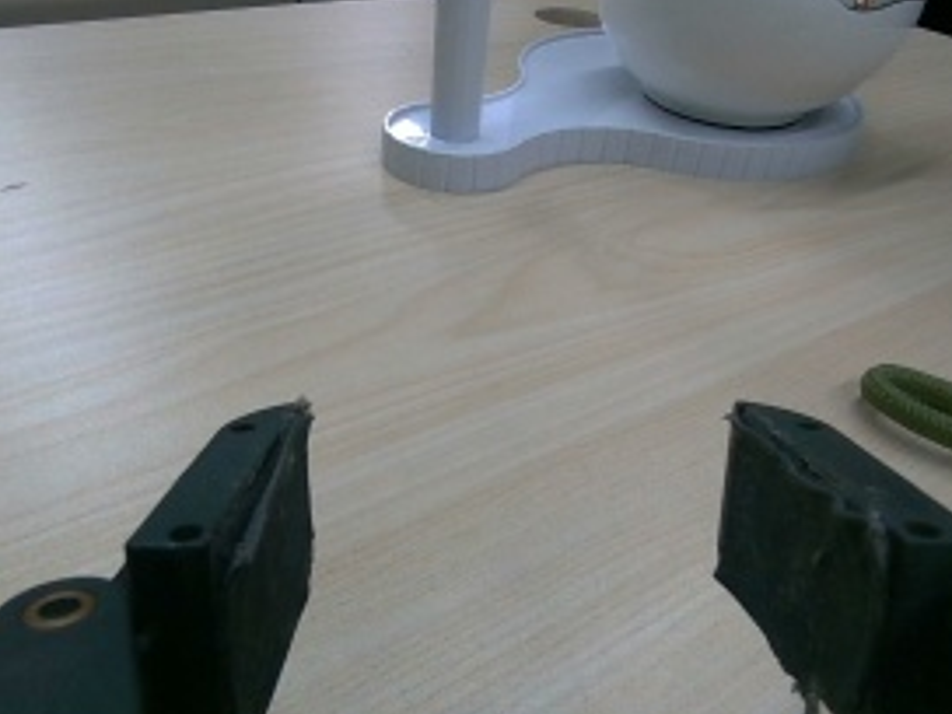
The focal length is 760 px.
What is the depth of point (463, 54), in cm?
27.4
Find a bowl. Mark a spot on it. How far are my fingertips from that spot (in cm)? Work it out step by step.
Where the fingertips would meet: at (522, 453), depth ≈ 11.4 cm
Bowl: at (743, 54), depth ≈ 28.8 cm
Ahead = object depth - fingertip depth = 28.8 - 11.4 = 17.4 cm
Right of the fingertips ≈ 9.9 cm
Down from the fingertips ≈ -14.1 cm
Total distance = √(ahead² + right² + down²) = √(17.4² + 9.9² + (-14.1)²) = 24.5 cm
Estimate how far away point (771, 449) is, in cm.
8.7
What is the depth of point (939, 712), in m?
0.070
